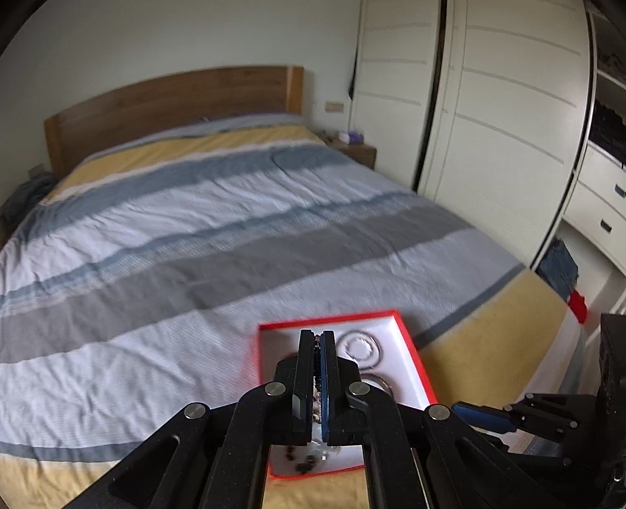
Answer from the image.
> From where the camera sits, does the spot at <492, 92> lie nearer than the spot at <490, 404>? True or false?
false
> Find the depth of the spot at <163, 239>. (in cm)
52 cm
> Of the spot at <162, 440> and the spot at <345, 194>, is the latter farther from the camera? True or false?
true
> What is the depth value of the spot at <451, 90> (cm)?
111 cm
> Find the depth of the spot at <405, 139>. (in cm)
154 cm
> From the spot at <163, 239>, how far is the spot at <492, 92> (cm)?
155 cm
> how far is it the spot at <490, 404> to the spot at <162, 440>
(in cm)
40 cm
